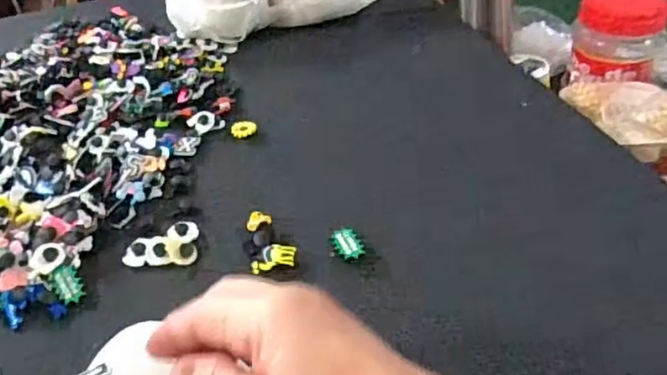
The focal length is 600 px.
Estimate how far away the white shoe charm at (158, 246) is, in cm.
46.7
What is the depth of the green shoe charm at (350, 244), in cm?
44.9
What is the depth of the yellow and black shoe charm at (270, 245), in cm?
45.5
